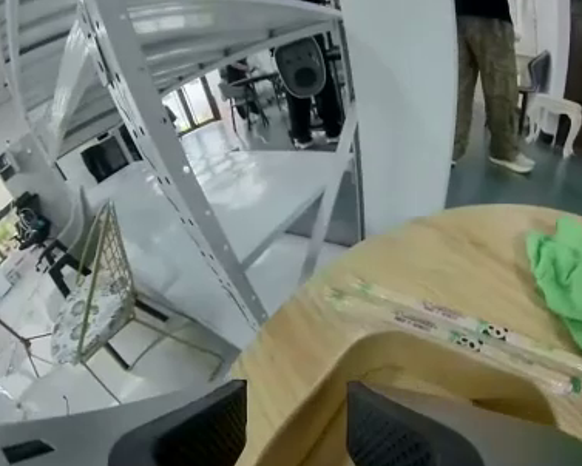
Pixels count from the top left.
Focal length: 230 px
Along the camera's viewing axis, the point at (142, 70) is 19.1 centimetres out.
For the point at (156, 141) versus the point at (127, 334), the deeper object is the point at (127, 334).
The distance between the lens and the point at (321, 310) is 18.7 centimetres.
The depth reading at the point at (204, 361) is 93.4 centimetres.
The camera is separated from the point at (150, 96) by 20.5 centimetres.
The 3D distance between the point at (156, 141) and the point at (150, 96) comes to 4.6 centimetres.
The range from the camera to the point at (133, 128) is 22.9 centimetres.
